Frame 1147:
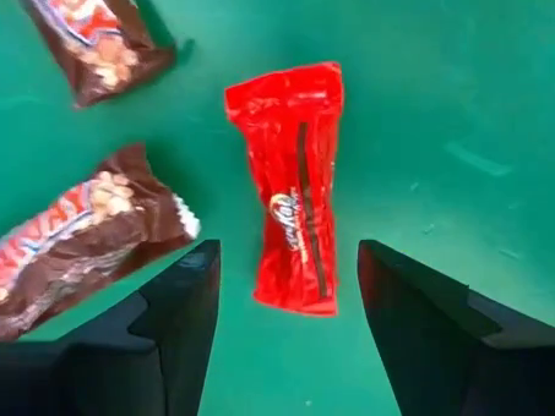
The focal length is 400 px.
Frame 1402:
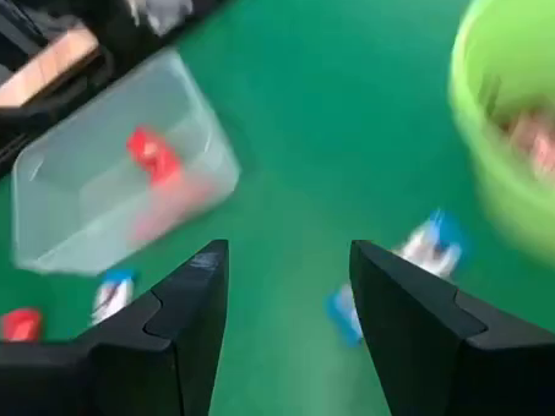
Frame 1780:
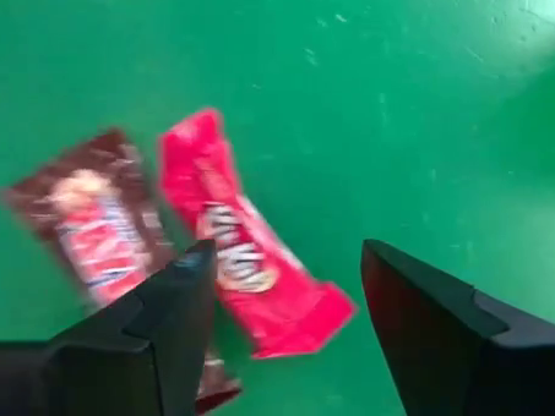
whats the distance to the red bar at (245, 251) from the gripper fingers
0.024 metres
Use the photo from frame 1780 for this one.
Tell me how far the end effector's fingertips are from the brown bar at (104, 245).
0.060 metres
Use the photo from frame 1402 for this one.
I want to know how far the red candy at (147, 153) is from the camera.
0.352 metres
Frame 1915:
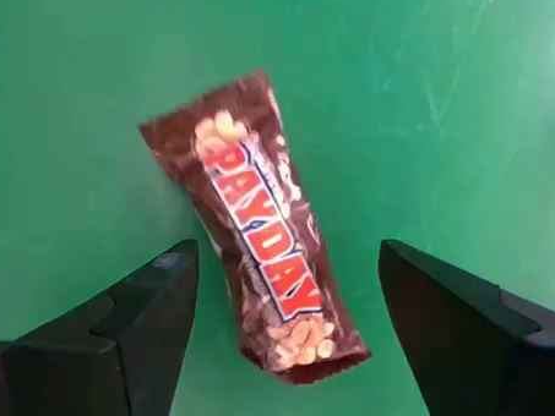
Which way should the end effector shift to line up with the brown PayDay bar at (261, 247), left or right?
left
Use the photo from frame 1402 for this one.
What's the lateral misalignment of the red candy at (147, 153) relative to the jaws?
0.112 metres to the left
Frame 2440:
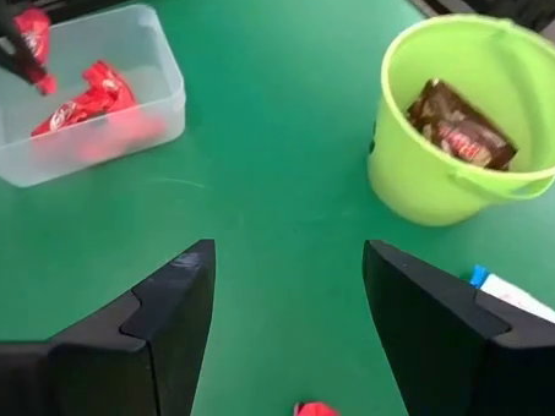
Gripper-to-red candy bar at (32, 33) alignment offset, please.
0.185 metres to the left / 0.065 metres up
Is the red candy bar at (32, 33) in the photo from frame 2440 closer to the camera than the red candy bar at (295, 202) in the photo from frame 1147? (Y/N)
N
